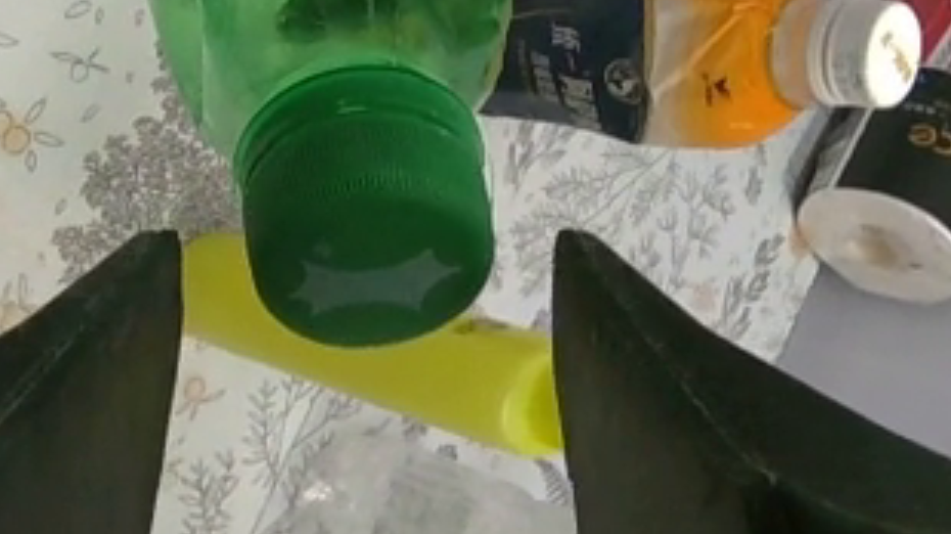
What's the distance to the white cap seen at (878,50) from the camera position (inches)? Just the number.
12.7
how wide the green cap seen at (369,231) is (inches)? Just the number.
1.1
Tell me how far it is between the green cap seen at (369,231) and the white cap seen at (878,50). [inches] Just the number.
9.1
